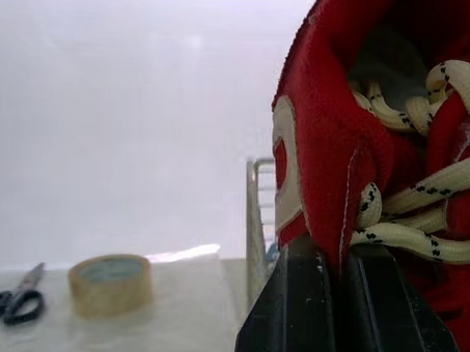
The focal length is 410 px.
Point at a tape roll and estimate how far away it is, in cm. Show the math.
Position in the image: (111, 283)
Opposite edges: (69, 289), (151, 282)
Size in pixels = √((151 - 69)² + (289 - 282)²) = 82 px
Actual size ≈ 10.0 cm
Distance = focal length × actual size / size in pixels = 410 × 10.0 / 82 = 50.0 cm
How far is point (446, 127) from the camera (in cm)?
9.5
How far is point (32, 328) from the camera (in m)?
0.473
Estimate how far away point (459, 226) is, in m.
0.088
